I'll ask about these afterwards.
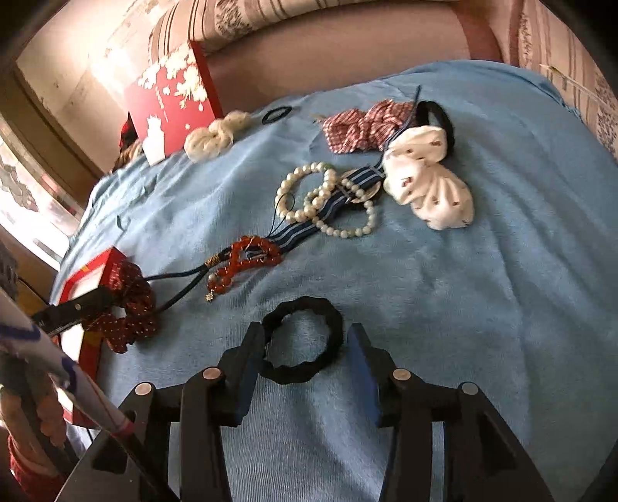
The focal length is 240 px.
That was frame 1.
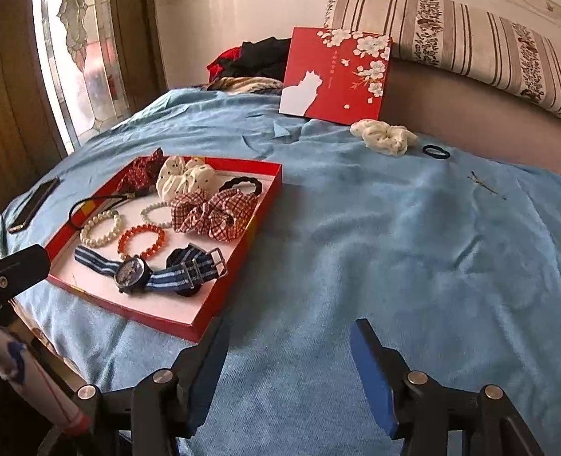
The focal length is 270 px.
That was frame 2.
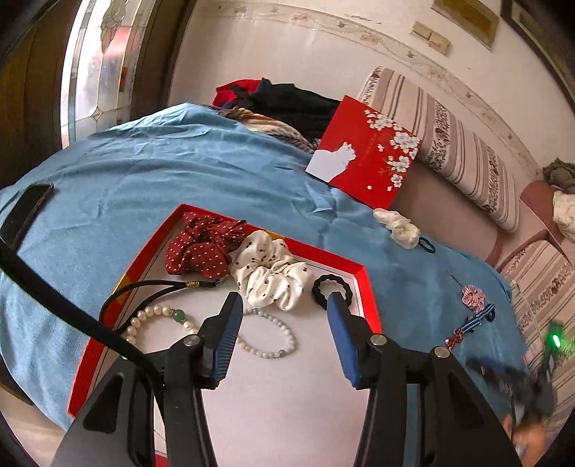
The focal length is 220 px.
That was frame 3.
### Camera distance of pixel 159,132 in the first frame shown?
It's roughly 396 mm from the lens.

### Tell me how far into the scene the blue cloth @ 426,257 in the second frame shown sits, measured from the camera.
Looks like 266 mm.

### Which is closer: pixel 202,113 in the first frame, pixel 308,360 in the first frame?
Closer: pixel 308,360 in the first frame

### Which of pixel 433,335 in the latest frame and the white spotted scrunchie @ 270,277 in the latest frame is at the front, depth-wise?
The white spotted scrunchie @ 270,277 in the latest frame sits closer.

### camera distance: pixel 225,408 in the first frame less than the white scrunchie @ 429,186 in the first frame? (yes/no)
yes

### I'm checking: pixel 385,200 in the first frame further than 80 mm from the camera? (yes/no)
yes

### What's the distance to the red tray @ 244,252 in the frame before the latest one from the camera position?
Maybe 267 mm.

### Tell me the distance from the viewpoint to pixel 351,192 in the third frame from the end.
Maybe 179 mm.

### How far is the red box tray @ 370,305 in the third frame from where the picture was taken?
Around 248 mm.

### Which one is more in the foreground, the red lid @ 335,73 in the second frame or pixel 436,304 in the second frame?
I'd say pixel 436,304 in the second frame.

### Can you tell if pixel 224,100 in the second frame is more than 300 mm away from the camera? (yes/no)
yes

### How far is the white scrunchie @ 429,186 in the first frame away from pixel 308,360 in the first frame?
The distance is about 126 mm.

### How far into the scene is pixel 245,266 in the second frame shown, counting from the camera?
Estimated at 265 mm.

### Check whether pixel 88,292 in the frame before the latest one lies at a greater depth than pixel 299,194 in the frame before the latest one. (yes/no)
no

